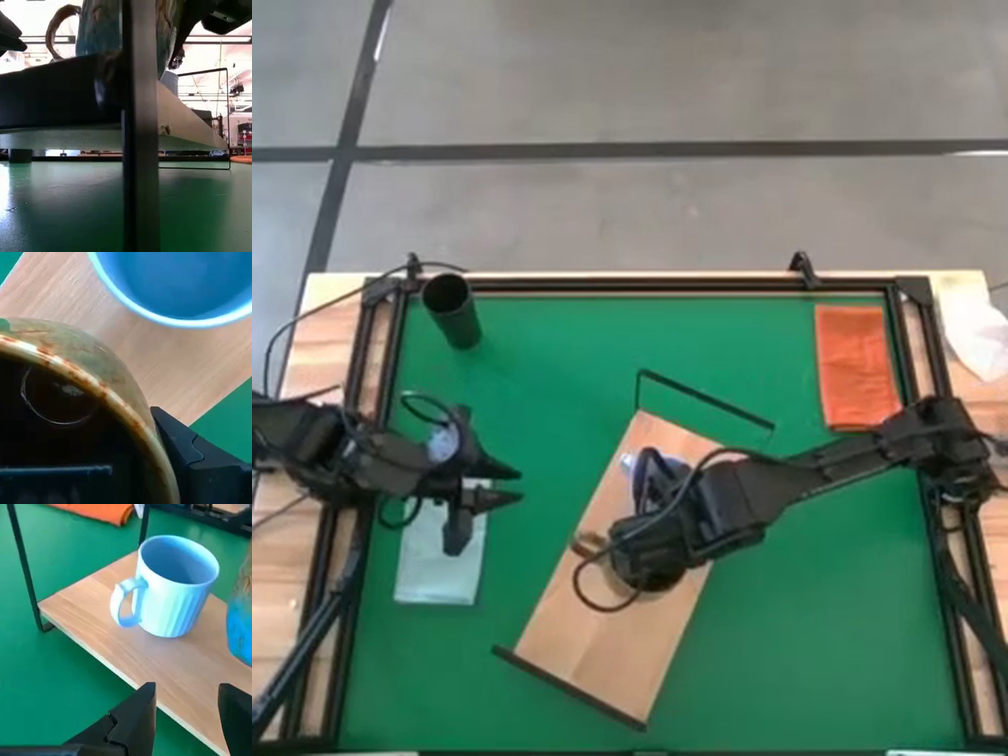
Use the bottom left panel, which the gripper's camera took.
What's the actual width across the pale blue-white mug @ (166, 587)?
~8.2 cm
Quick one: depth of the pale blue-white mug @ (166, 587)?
~25.1 cm
